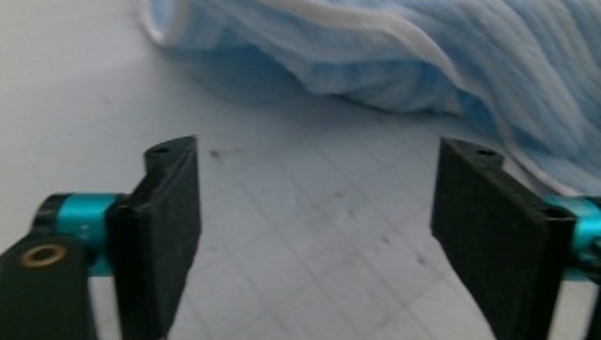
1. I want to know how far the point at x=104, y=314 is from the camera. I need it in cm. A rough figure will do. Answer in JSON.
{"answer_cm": 11}
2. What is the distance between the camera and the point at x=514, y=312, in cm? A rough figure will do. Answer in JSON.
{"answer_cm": 8}
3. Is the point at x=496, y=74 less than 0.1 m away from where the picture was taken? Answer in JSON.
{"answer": false}
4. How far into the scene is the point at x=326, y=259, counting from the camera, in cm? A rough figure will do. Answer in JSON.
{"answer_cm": 16}
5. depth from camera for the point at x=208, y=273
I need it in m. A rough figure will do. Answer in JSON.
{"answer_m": 0.14}
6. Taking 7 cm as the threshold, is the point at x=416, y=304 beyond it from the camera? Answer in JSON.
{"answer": true}
